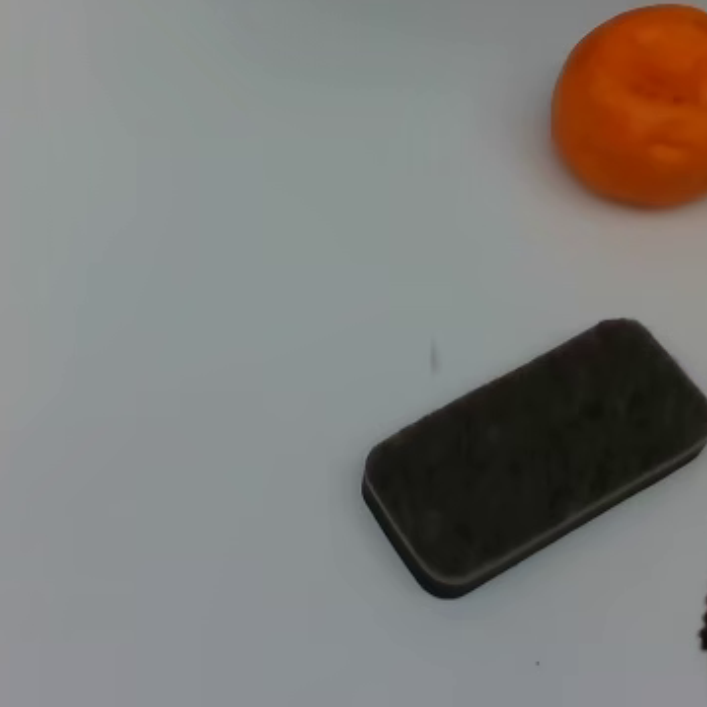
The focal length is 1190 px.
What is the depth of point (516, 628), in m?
0.364
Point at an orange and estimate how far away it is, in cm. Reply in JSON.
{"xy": [658, 105], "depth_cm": 42.0}
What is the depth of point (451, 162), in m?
0.465
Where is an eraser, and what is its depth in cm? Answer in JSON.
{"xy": [538, 455], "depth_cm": 37.8}
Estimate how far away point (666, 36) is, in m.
0.432
